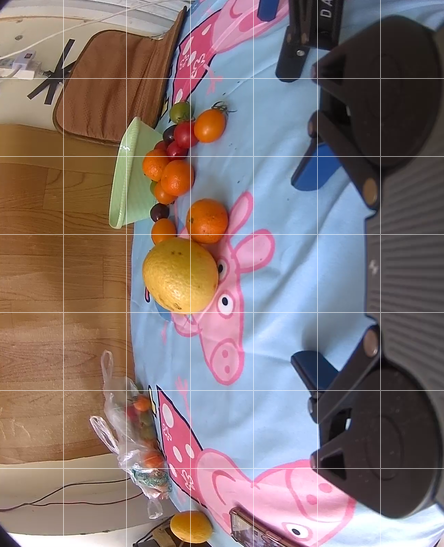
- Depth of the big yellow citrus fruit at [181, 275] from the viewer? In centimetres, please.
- 18.4 cm.
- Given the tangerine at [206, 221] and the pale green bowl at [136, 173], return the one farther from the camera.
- The pale green bowl.
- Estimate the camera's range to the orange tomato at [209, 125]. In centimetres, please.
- 20.1 cm.
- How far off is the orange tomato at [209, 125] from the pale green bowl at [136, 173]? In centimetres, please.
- 15.5 cm.
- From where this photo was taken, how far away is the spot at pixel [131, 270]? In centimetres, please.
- 49.1 cm.
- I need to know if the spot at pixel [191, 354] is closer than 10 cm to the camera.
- No.
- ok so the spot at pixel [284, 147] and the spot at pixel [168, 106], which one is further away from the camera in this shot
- The spot at pixel [168, 106].
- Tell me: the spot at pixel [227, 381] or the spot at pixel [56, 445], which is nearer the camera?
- The spot at pixel [227, 381].
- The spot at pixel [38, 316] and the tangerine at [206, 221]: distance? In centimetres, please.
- 42.7 cm.
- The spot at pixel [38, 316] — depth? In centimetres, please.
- 40.4 cm.
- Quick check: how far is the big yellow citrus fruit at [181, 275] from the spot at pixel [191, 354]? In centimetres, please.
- 11.0 cm.
